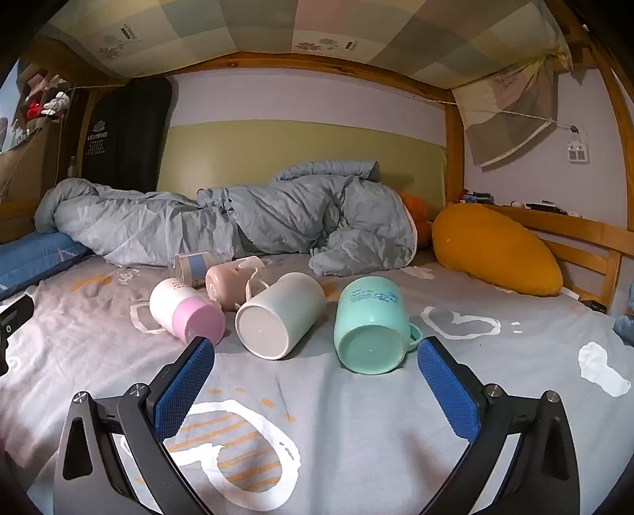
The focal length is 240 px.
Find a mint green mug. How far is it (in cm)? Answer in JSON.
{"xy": [371, 327], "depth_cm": 22.9}
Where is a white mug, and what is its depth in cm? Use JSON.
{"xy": [279, 317], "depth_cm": 25.2}
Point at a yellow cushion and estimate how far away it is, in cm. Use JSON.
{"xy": [495, 250], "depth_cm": 54.6}
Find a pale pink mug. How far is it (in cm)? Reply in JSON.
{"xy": [230, 283], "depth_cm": 36.7}
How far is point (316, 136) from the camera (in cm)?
100.6
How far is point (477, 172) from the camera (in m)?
1.00
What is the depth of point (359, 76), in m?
0.91
